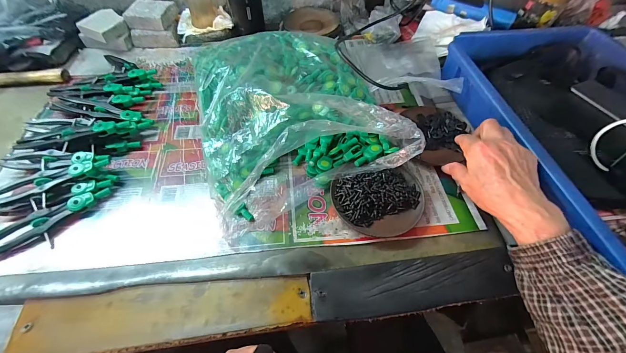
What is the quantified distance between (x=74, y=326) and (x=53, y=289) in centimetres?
4.7

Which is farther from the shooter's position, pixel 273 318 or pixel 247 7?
pixel 247 7

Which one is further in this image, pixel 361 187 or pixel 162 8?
pixel 162 8

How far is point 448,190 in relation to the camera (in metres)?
0.368

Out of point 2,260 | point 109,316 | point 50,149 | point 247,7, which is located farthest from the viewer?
point 247,7

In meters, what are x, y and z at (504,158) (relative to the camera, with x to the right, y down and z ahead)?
(0.205, -0.019, 0.289)

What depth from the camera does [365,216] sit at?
0.326m

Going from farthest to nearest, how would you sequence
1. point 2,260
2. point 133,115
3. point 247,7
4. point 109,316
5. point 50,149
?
point 247,7
point 133,115
point 50,149
point 2,260
point 109,316

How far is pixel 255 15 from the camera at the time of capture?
1.836ft

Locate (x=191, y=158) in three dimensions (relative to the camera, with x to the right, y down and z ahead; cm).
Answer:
(-17.7, -2.6, 39.2)

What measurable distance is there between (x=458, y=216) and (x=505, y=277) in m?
0.081

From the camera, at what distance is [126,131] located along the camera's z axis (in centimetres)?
39.4

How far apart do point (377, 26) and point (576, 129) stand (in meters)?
0.387

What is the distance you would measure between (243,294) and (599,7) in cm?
93.7

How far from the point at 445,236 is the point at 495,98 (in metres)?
0.203

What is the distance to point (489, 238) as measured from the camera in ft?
1.058

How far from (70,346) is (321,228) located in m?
0.273

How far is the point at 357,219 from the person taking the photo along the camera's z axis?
323mm

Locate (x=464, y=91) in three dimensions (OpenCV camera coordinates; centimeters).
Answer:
(24.5, -13.8, 43.6)

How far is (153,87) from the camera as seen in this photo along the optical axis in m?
0.476

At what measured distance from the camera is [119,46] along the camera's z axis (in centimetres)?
54.6

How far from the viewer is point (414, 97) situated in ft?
1.571
